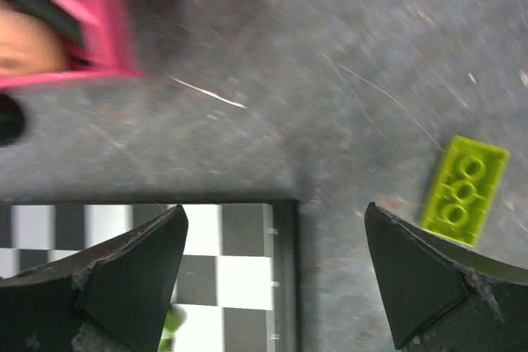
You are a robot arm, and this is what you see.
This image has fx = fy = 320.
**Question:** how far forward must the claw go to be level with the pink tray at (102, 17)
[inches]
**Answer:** 2.2in

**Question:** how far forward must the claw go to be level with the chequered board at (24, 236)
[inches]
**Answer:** 1.7in

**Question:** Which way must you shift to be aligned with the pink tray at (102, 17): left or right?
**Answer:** left

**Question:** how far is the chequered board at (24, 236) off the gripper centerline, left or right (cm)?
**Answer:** 20.5cm to the left

